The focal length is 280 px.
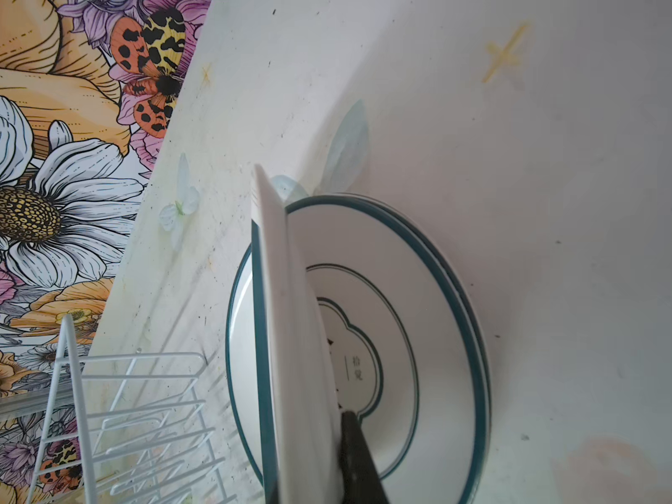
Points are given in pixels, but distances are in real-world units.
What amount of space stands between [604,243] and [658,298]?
0.022 m

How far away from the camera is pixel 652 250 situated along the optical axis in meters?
0.101

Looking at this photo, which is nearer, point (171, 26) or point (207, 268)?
point (207, 268)

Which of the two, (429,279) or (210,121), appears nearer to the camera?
(429,279)

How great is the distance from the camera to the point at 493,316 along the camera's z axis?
12.9 cm

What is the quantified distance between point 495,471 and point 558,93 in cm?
15.2

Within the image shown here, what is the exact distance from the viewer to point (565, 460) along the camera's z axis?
0.109 m

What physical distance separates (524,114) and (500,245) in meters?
0.053

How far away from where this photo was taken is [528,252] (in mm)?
122

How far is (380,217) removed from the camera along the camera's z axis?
12.9cm

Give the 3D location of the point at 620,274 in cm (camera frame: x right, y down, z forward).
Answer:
(10.2, 0.8, 10.5)

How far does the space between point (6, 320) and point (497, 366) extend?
80.6 cm

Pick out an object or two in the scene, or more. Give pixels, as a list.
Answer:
- plate (284, 326)

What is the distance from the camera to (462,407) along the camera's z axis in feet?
0.355

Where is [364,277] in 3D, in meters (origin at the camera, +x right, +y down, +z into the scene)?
(0.014, 0.013, 0.143)

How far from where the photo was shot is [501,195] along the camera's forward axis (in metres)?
0.130

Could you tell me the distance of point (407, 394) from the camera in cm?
13.0

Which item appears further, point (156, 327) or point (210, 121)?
point (156, 327)
